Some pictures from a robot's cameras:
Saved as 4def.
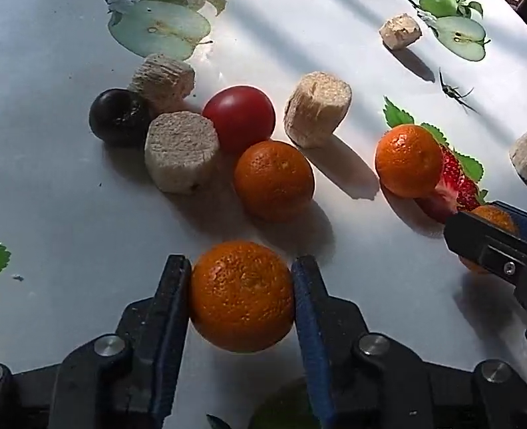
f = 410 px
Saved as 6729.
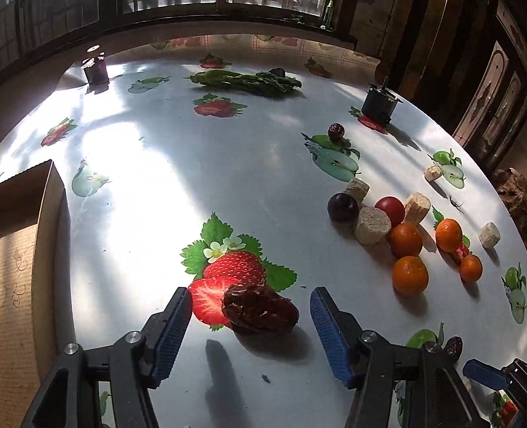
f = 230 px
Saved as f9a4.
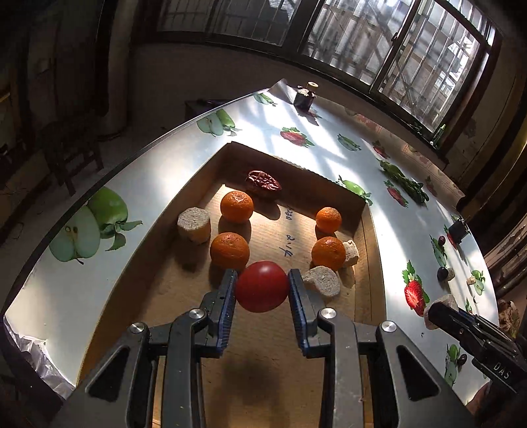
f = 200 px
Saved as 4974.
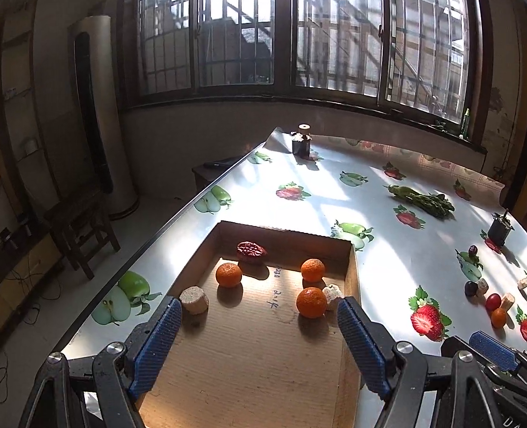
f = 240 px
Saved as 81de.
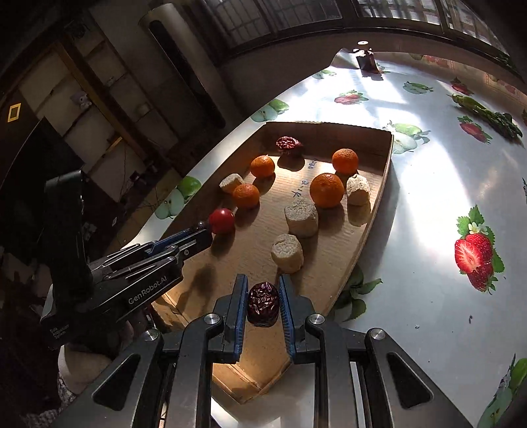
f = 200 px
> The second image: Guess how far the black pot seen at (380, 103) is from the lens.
34.3 cm
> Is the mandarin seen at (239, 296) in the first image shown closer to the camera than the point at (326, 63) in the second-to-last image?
yes
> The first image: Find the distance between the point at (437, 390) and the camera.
7.4 cm
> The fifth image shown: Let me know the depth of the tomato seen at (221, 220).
22.6 cm
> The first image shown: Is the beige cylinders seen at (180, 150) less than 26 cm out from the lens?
yes
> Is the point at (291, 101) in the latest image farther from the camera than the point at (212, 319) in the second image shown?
yes
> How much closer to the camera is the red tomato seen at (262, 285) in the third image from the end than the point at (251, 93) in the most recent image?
154.2 cm
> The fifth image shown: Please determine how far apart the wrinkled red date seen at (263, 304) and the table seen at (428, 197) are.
20.3 cm
